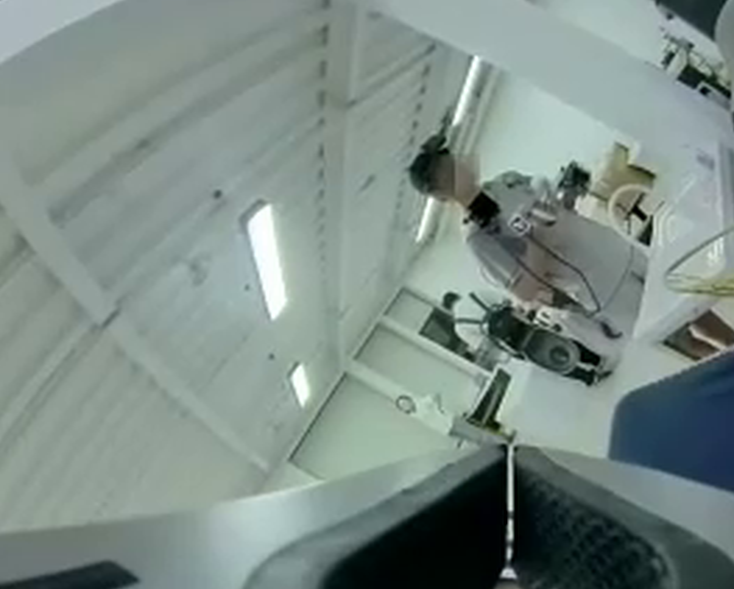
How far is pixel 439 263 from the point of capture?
5.10m

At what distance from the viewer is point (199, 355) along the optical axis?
311.6 cm

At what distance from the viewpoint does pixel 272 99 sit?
2.31m

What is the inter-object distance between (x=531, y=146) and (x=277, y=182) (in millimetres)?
3248

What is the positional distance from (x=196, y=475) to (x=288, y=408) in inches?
50.83

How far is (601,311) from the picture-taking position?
141.5cm

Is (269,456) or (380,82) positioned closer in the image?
(380,82)

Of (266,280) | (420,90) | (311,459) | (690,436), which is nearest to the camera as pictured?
(690,436)

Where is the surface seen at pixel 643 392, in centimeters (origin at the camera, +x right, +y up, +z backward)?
(31.9, -12.8, -42.7)

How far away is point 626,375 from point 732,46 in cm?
253.5

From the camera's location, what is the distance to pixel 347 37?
87.80 inches

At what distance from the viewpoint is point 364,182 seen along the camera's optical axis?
4046 mm

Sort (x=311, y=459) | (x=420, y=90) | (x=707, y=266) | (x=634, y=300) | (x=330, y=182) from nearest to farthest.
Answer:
1. (x=707, y=266)
2. (x=634, y=300)
3. (x=330, y=182)
4. (x=420, y=90)
5. (x=311, y=459)

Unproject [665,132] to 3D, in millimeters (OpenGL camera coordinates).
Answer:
(1074, 603, -1214)

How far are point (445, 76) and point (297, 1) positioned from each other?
8.103ft

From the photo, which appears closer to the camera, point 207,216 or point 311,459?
point 207,216

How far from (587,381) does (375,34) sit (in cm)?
319.4

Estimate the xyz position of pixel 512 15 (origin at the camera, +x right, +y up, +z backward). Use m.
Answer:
(0.493, 1.076, -1.344)

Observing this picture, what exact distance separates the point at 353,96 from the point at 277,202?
88.6 centimetres

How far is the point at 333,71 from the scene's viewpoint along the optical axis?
2478 millimetres

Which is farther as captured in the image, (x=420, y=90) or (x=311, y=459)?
(x=311, y=459)

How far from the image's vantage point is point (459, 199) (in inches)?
55.66

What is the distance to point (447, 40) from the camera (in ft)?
5.06
